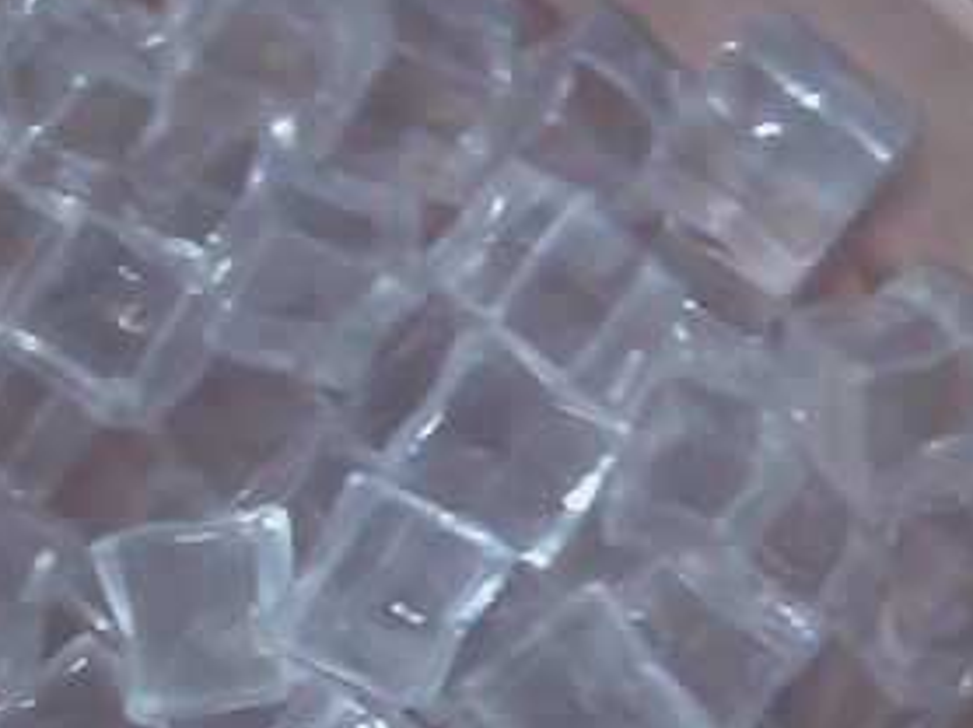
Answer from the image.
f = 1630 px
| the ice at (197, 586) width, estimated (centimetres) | 2.0 |
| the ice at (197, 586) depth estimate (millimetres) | 204 |
